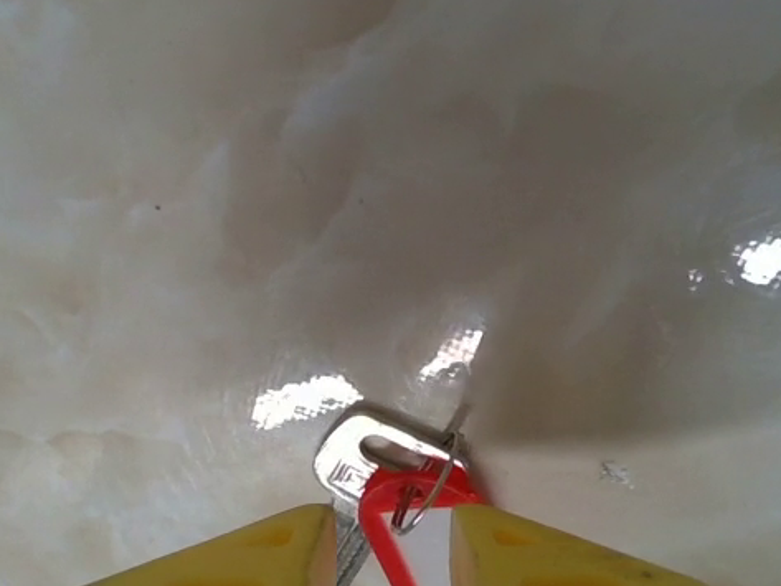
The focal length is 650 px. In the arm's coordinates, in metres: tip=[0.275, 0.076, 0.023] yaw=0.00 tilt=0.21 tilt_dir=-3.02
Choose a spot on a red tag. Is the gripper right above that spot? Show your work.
Red tag: pixel (387, 487)
Where the gripper would land: (412, 463)
Gap right in the image ≈ -0.004 m
Gap up in the image ≈ -0.006 m
Image right, in the arm's axes = (cos(yaw), sin(yaw)) = (cos(0.00), sin(0.00)) = (1.000, 0.000)
Image up, in the arm's axes = (-sin(yaw), cos(yaw)) = (0.000, 1.000)
Move = gap right × image right + gap up × image up = -0.004 × (1.000, 0.000) + (-0.006) × (0.000, 1.000) = (-0.004, -0.006) m
Goal = tip + move = (0.275, 0.076) + (-0.004, -0.006) = (0.271, 0.070) m
Length of the move = √((-0.004)² + (-0.006)²) = 0.007 m
Lined up (within 0.02 m)? 0.007 < 0.02, so yes
